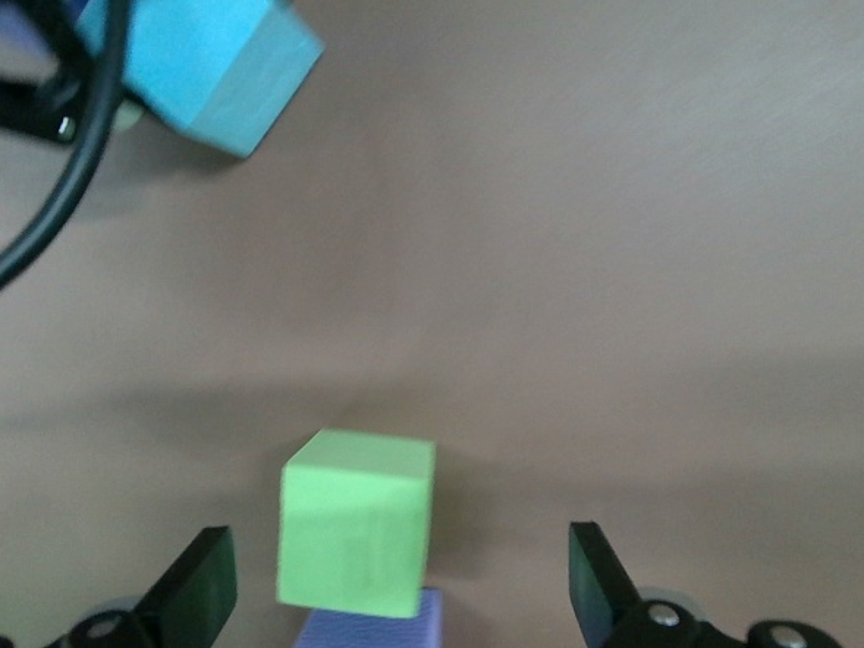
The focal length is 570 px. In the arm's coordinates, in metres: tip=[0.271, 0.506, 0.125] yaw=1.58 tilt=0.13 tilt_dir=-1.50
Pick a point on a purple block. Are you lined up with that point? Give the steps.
Purple block: at (339, 644)
Spot straight below the gripper: (448, 417)
Error right in the picture: about -0.041 m
Error up in the picture: about -0.082 m
Picture right, in the arm's axes = (cos(yaw), sin(yaw)) = (cos(1.58), sin(1.58)) = (-0.009, 1.000)
Picture up, in the arm's axes = (-sin(yaw), cos(yaw)) = (-1.000, -0.009)
Move = error right * picture right + error up * picture up = -0.041 * (-0.009, 1.000) + (-0.082) * (-1.000, -0.009) = (0.082, -0.040) m
New position = tip + move = (0.271, 0.506) + (0.082, -0.040) = (0.353, 0.466) m
Distance to move = sqrt(0.082^2 + (-0.040)^2) = 0.091 m
Lined up (within 0.02 m)? 0.091 >= 0.02, so no
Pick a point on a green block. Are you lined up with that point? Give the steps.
Green block: at (355, 487)
Spot straight below the gripper: (448, 417)
Error right in the picture: about -0.027 m
Error up in the picture: about -0.006 m
Picture right, in the arm's axes = (cos(yaw), sin(yaw)) = (cos(1.58), sin(1.58)) = (-0.009, 1.000)
Picture up, in the arm's axes = (-sin(yaw), cos(yaw)) = (-1.000, -0.009)
Move = error right * picture right + error up * picture up = -0.027 * (-0.009, 1.000) + (-0.006) * (-1.000, -0.009) = (0.006, -0.027) m
New position = tip + move = (0.271, 0.506) + (0.006, -0.027) = (0.277, 0.479) m
Distance to move = sqrt(0.006^2 + (-0.027)^2) = 0.028 m
Lined up (within 0.02 m)? 0.028 >= 0.02, so no
